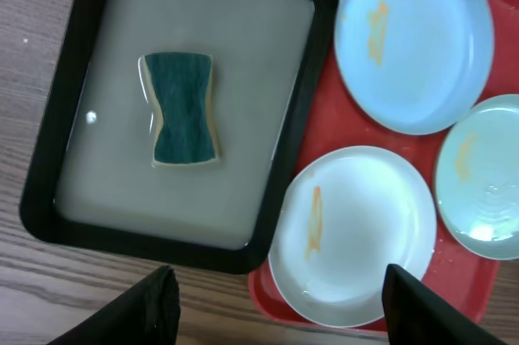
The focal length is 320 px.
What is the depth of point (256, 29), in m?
0.289
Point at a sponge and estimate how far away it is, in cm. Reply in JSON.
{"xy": [179, 71], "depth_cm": 24.7}
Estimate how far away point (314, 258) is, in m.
0.326
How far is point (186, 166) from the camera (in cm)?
28.4
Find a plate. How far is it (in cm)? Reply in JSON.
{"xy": [355, 226], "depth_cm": 33.5}
